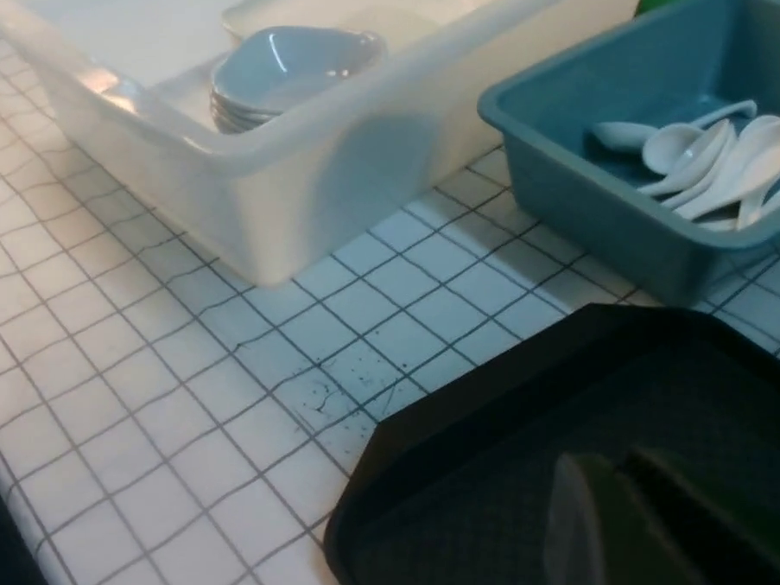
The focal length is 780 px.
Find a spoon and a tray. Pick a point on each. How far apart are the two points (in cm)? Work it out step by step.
Spoon: at (762, 154), depth ≈ 59.6 cm
Tray: at (635, 376), depth ≈ 50.5 cm
Difference across the image ≈ 20.7 cm
Depth difference = 59.6 - 50.5 = 9.1 cm
Distance = √(difference across the image² + depth difference²) = √(20.7² + 9.1²) = 22.6 cm
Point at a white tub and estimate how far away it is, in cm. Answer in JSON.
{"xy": [278, 190], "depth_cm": 52.9}
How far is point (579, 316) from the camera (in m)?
0.512
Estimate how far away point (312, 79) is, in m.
0.637
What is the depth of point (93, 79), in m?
0.563
